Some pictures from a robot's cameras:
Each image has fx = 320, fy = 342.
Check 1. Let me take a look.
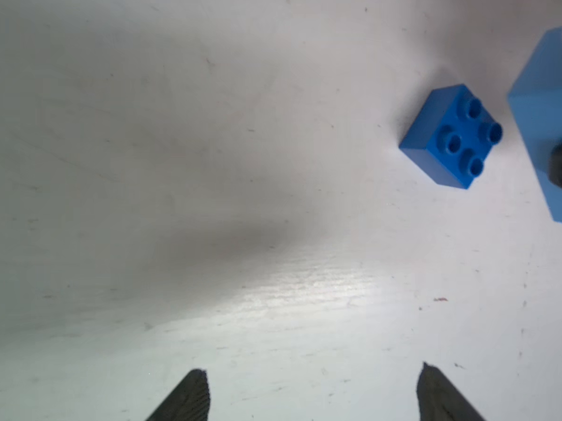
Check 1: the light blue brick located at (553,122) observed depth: 0.092 metres
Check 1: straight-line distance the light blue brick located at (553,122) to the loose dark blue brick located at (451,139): 0.037 metres
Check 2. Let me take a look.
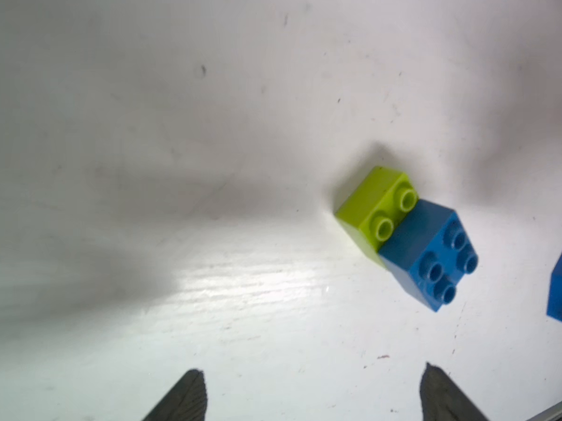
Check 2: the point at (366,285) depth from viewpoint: 0.162 metres
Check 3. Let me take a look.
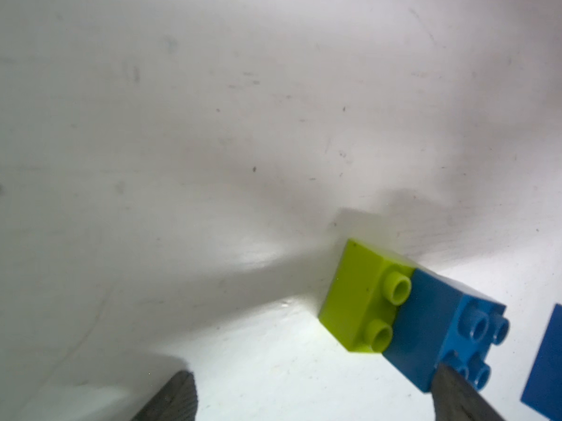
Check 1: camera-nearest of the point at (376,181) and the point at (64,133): the point at (64,133)
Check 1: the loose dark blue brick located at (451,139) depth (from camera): 0.125 metres
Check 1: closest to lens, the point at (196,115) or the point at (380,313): the point at (196,115)
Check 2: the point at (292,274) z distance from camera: 0.142 metres
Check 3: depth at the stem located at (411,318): 0.099 metres
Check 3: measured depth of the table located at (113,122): 0.074 metres
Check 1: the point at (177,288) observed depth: 0.130 metres
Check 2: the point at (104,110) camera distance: 0.100 metres
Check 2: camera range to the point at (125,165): 0.107 metres
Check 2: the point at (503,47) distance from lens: 0.152 metres
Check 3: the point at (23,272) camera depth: 0.076 metres
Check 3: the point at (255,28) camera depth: 0.079 metres
